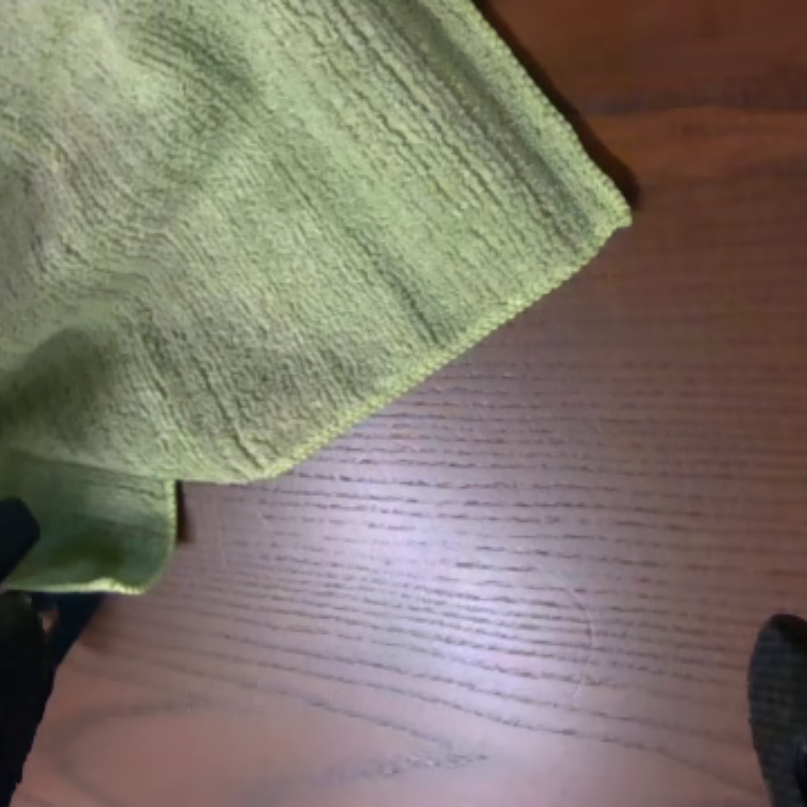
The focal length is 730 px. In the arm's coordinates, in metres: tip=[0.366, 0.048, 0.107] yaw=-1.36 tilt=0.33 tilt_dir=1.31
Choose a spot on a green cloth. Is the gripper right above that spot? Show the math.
Green cloth: pixel (104, 234)
Going straight down, the gripper lands at: (518, 417)
Error right in the picture ≈ -0.129 m
Error up in the picture ≈ 0.047 m
Picture right, in the arm's axes = (cos(yaw), sin(yaw)) = (cos(-1.36), sin(-1.36)) = (0.209, -0.978)
Picture up, in the arm's axes = (-sin(yaw), cos(yaw)) = (0.978, 0.209)
Move = error right × picture right + error up × picture up = -0.129 × (0.209, -0.978) + 0.047 × (0.978, 0.209) = (0.019, 0.136) m
Goal = tip + move = (0.366, 0.048) + (0.019, 0.136) = (0.385, 0.184) m
Length of the move = √(0.019² + 0.136²) = 0.137 m
Lined up (within 0.02 m)? 0.137 ≥ 0.02, so no
